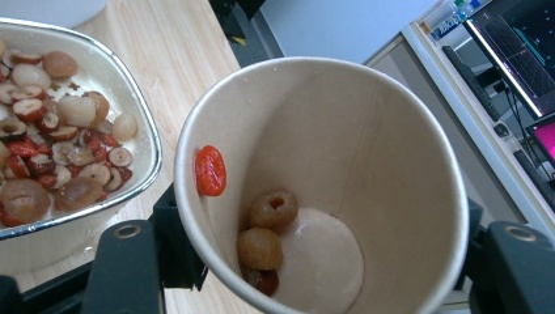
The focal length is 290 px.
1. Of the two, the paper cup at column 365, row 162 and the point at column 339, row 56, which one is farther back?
point at column 339, row 56
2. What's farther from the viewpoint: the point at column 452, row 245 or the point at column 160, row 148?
point at column 160, row 148
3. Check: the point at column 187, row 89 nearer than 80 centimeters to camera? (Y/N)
Y
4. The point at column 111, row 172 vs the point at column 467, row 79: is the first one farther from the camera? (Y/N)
N
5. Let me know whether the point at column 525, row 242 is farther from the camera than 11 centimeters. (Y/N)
N
